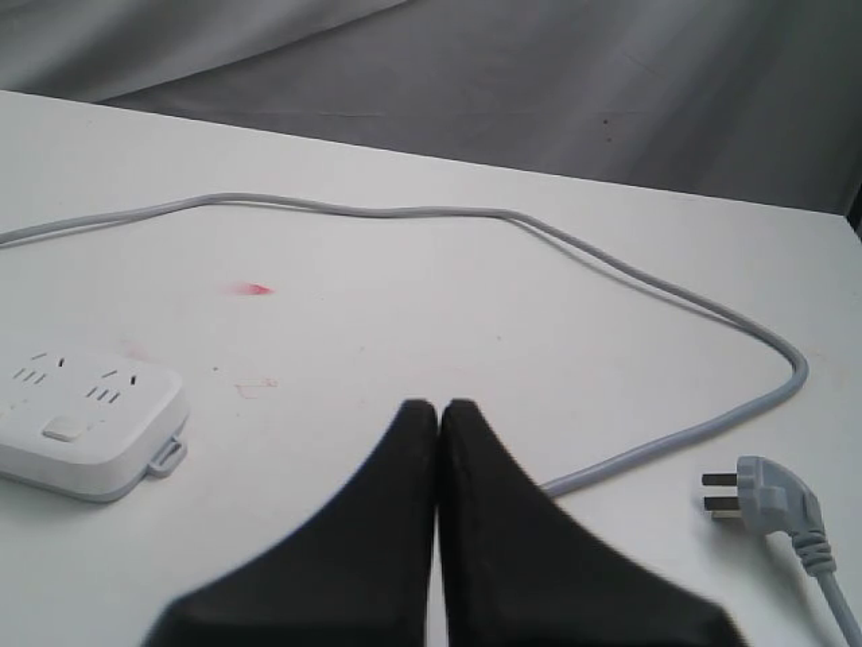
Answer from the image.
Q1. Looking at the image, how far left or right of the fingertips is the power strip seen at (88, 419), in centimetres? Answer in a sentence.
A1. Seen from the wrist camera, the power strip seen at (88, 419) is offset from the fingertips by 16.1cm left.

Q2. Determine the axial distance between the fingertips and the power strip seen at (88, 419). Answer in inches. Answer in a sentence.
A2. For the fingertips to be even with the power strip seen at (88, 419), the arm must advance 7.0in.

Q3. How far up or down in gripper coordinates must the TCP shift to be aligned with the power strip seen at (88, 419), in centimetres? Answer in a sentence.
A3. The up/down move of the end effector in its own frame that lines it up with the power strip seen at (88, 419) is 9.2cm down.

